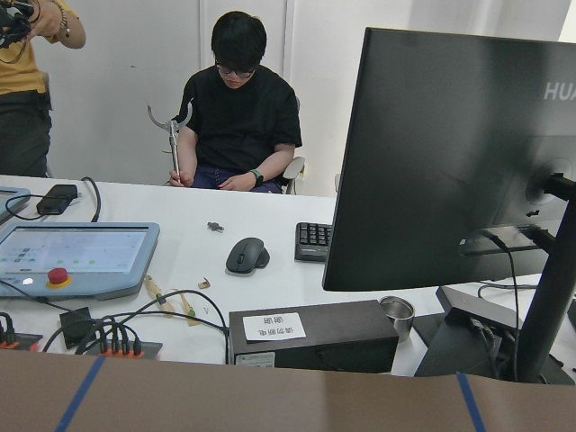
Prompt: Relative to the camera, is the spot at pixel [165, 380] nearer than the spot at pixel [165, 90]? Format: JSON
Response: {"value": true}

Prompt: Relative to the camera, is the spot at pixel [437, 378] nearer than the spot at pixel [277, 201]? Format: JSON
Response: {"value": true}

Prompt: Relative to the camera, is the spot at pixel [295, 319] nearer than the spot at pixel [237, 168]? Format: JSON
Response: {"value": true}

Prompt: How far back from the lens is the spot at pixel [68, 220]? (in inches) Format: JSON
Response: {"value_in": 36.4}

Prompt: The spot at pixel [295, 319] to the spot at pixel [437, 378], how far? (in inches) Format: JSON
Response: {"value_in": 8.0}

